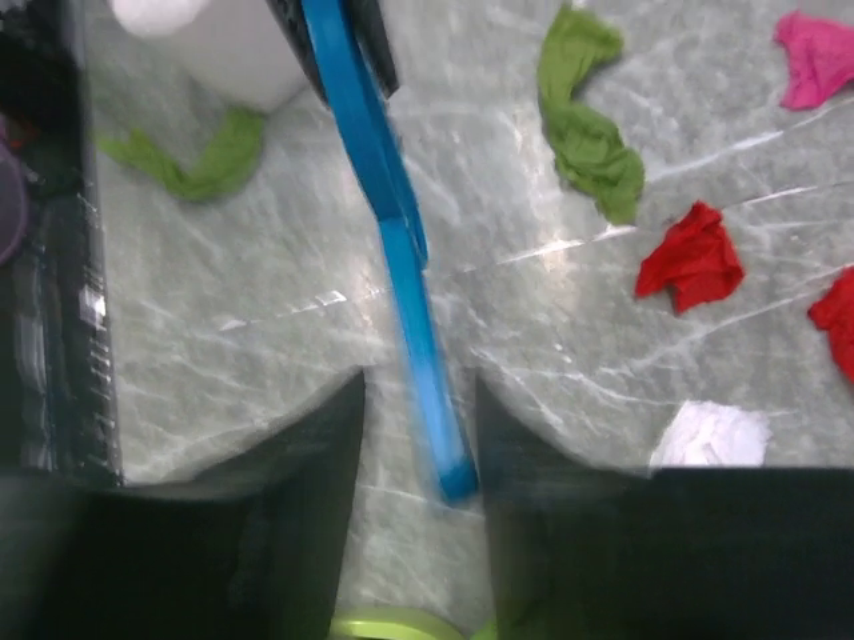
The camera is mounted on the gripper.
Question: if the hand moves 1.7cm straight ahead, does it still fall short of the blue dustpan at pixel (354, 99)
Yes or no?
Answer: yes

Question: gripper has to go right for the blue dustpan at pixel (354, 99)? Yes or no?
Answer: no

